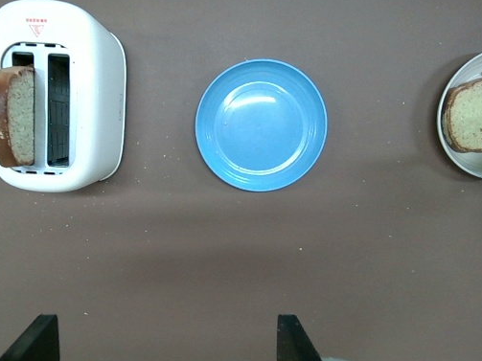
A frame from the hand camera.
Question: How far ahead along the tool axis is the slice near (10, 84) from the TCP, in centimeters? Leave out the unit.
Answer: 21.2

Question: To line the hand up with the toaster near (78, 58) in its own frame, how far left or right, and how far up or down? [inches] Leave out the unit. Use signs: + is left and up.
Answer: (4.8, 7.1)

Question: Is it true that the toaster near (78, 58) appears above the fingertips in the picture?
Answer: yes

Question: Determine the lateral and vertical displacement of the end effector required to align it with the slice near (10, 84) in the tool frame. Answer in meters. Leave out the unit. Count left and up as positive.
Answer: (0.170, 0.141)

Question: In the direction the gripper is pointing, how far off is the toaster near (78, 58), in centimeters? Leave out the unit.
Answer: 27.3

